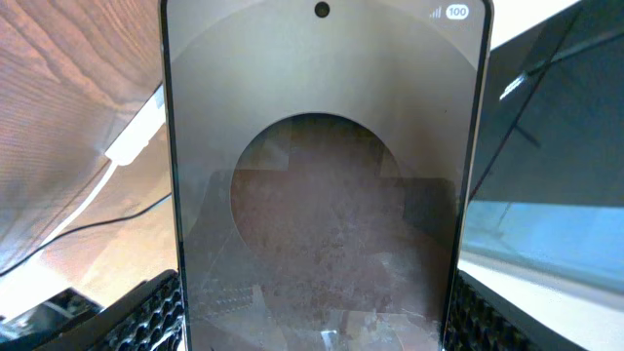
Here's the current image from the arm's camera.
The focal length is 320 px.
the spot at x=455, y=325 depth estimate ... 91 millimeters
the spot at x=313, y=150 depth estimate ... 82 millimeters
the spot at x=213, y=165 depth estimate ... 83 millimeters
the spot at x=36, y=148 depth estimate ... 353 millimeters
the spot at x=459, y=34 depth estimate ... 74 millimeters
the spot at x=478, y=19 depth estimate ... 73 millimeters
